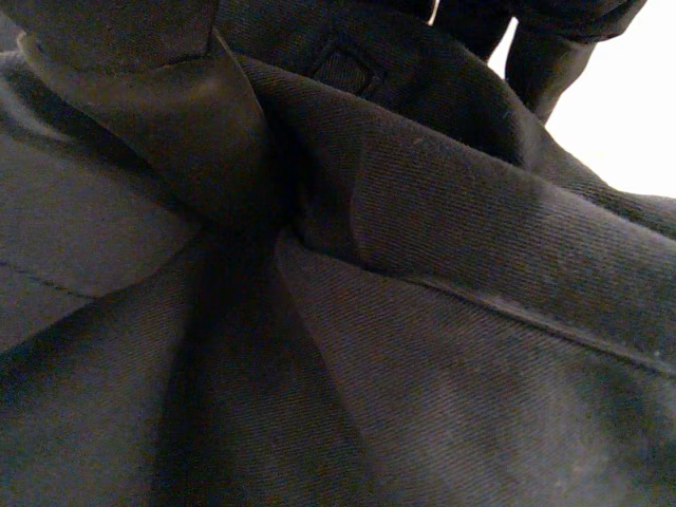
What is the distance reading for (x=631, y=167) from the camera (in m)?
0.545

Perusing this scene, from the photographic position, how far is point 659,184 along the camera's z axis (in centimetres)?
54.3

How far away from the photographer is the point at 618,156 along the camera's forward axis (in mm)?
547

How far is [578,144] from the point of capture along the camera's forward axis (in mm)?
552
